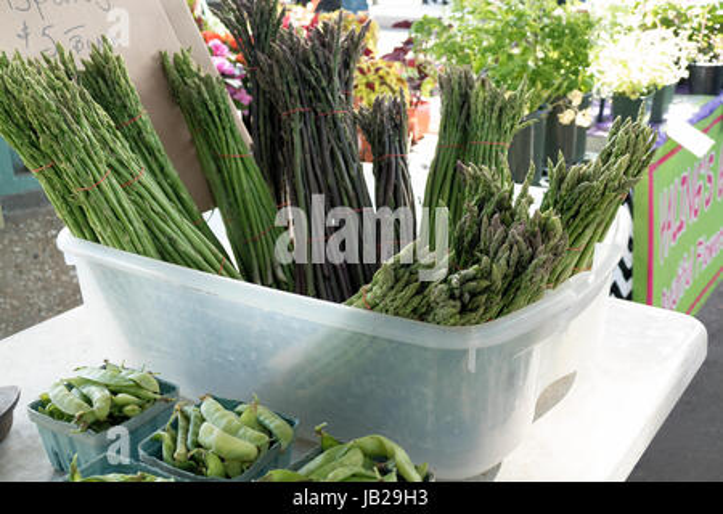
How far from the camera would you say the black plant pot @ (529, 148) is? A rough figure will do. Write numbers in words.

one thousand eight hundred seventy-three millimetres

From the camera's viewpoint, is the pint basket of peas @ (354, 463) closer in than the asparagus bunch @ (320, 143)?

yes

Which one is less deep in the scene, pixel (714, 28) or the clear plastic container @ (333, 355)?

the clear plastic container @ (333, 355)

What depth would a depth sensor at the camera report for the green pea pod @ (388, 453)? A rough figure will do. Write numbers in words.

eight hundred eighty-one millimetres

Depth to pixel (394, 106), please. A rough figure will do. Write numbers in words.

one thousand one hundred ninety millimetres

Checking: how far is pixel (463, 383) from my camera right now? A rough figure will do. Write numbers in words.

nine hundred eighteen millimetres

